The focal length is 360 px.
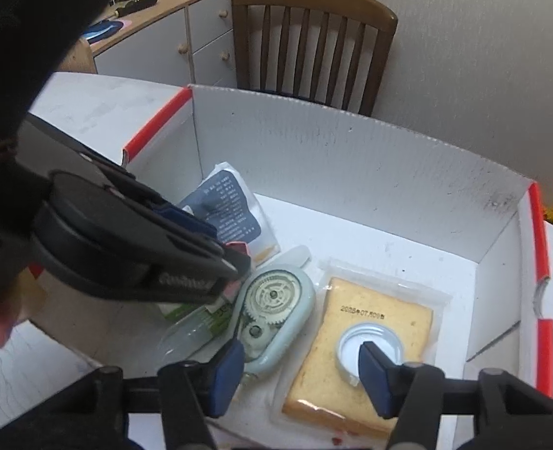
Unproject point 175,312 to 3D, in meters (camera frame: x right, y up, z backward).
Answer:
(-0.074, -0.062, -0.251)

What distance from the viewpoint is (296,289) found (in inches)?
9.35

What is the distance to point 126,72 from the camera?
0.642 meters

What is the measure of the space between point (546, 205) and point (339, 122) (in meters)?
1.143

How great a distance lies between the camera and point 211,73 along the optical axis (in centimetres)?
93.9

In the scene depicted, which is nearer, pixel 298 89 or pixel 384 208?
pixel 384 208

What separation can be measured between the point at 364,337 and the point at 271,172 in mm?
167

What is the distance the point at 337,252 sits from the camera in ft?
0.990

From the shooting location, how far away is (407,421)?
0.205 ft

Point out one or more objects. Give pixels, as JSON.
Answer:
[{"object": "white round lid", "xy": [350, 349]}]

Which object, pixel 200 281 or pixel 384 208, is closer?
pixel 200 281

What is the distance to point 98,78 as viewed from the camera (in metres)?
0.520

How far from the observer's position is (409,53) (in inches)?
35.07

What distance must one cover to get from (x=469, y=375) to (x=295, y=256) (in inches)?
6.39

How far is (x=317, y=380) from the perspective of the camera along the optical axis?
20.0cm

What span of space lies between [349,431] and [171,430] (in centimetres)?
16.2

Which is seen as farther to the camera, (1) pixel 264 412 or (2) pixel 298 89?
(2) pixel 298 89

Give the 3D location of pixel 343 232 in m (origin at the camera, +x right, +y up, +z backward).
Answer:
(0.059, -0.007, -0.315)
